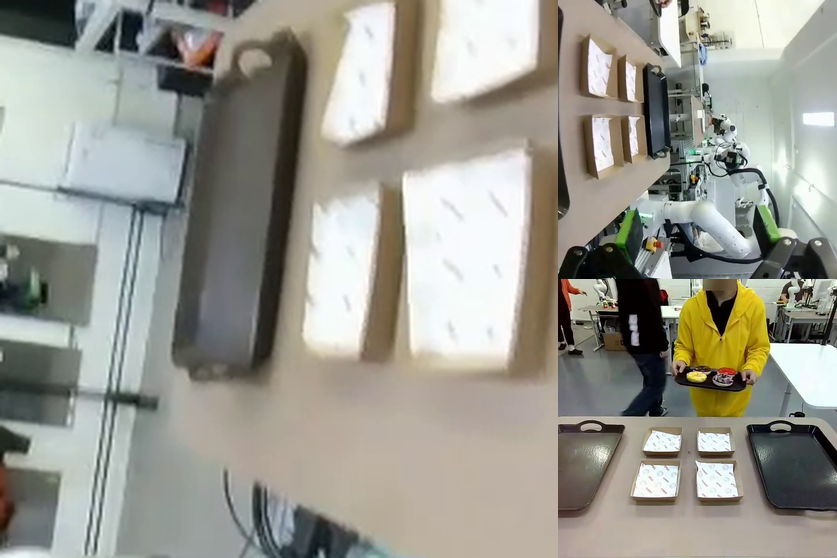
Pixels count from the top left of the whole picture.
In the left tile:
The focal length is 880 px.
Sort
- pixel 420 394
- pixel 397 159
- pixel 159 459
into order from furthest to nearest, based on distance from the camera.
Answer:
1. pixel 159 459
2. pixel 397 159
3. pixel 420 394

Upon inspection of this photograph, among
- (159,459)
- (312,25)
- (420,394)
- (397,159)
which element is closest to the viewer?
(420,394)

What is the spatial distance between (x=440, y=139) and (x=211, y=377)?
17.52 inches

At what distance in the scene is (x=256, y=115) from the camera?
1.044m

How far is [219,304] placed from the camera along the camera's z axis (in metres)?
1.032

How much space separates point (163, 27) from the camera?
3618 mm

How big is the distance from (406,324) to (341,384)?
0.119m

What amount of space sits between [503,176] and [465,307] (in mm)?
93

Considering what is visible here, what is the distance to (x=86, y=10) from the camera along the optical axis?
11.391 feet

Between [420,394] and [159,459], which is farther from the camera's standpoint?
[159,459]

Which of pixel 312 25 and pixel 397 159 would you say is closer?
pixel 397 159

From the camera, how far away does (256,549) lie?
3.624ft

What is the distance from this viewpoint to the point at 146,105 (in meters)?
4.520

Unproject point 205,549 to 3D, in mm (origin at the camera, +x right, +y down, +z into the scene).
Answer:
(-264, 1022, 3224)

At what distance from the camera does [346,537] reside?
3.197 ft

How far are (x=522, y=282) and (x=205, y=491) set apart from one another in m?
2.931

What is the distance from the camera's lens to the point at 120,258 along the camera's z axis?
4.411m

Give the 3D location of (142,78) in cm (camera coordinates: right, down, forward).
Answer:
(-69.5, -106.0, 452.7)

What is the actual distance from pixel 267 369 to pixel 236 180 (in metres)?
0.269

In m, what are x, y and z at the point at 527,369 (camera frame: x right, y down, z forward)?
(0.157, 0.054, 0.539)

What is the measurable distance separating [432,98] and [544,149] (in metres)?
0.119

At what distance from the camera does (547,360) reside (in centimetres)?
52.7
